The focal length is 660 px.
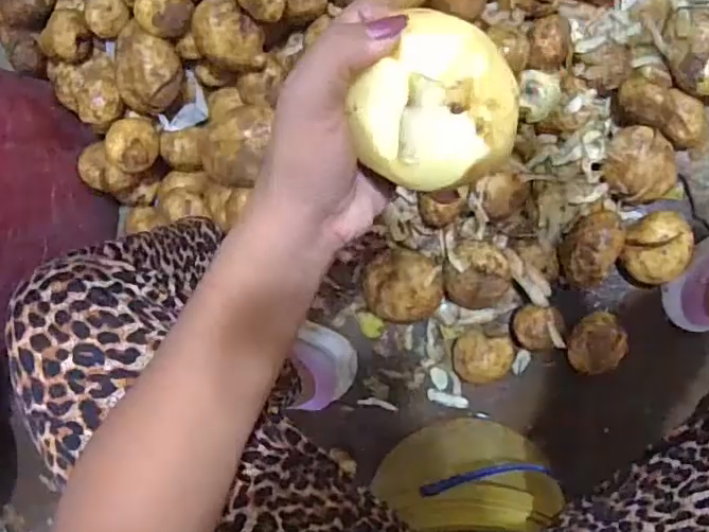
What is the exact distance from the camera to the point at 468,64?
248 millimetres

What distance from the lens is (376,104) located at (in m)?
0.26

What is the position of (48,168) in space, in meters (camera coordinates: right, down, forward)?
(-0.329, -0.111, 0.651)

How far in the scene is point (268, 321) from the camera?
30.0 cm

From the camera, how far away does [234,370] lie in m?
0.30

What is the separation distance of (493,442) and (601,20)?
48.8 cm

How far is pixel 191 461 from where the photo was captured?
0.961ft

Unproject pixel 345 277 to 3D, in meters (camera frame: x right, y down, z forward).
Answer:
(-0.011, 0.014, 0.779)

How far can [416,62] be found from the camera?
0.811ft

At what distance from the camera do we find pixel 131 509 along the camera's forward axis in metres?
0.28

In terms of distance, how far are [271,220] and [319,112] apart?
5.3 centimetres

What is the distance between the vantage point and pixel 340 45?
25.0cm

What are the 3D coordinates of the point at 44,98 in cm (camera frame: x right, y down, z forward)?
(-35.8, -20.1, 68.7)

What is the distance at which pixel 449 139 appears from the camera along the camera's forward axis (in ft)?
0.85
